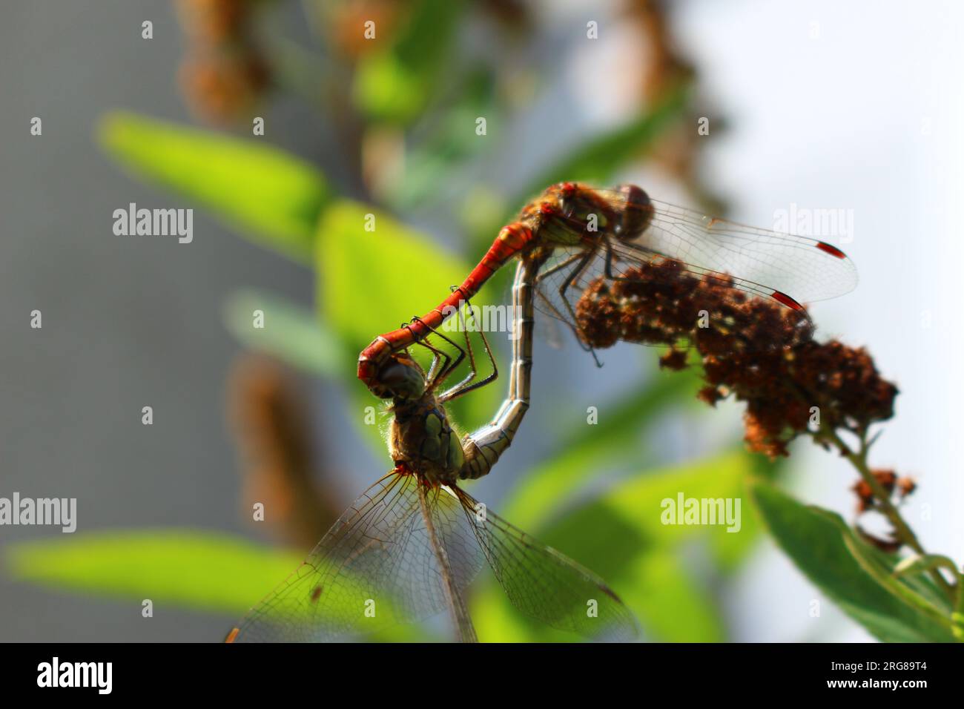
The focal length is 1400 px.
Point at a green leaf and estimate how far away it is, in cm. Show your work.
Position in the image: (166, 569)
Edges: (7, 552), (434, 638)
Size in the image = sqrt((434 - 7)^2 + (638 - 552)^2) = 436 px
Real size ≈ 6.0 cm
Depth = focal length * real size / size in the image = 1400 * 6.0 / 436 = 19.3 cm
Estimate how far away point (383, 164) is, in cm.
23.1
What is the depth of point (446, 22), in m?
0.217
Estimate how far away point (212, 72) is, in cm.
24.6
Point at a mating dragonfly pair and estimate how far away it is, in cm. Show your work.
Position in the image: (431, 462)
Edges: (238, 641), (696, 216)
Size in the image = sqrt((696 - 238)^2 + (641 - 216)^2) = 625 px
Real size ≈ 6.9 cm
Depth = focal length * real size / size in the image = 1400 * 6.9 / 625 = 15.5 cm
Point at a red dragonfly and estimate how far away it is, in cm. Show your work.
Position in the image: (629, 248)
Edges: (362, 352), (837, 248)
Size in the image = sqrt((837 - 362)^2 + (352 - 248)^2) = 486 px
Real size ≈ 5.1 cm
Depth = focal length * real size / size in the image = 1400 * 5.1 / 486 = 14.7 cm
